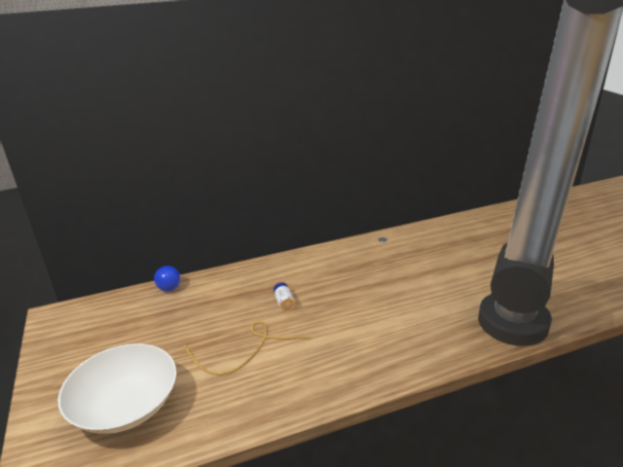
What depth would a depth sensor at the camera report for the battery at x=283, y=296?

The camera is separated from the battery at x=283, y=296 by 1063 mm.

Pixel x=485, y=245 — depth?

Pixel x=485, y=245 is at a depth of 1262 mm.

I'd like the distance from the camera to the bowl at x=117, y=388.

The range from the camera to the bowl at x=117, y=388 is 898 mm.

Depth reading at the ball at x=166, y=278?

The depth at the ball at x=166, y=278 is 1113 mm.

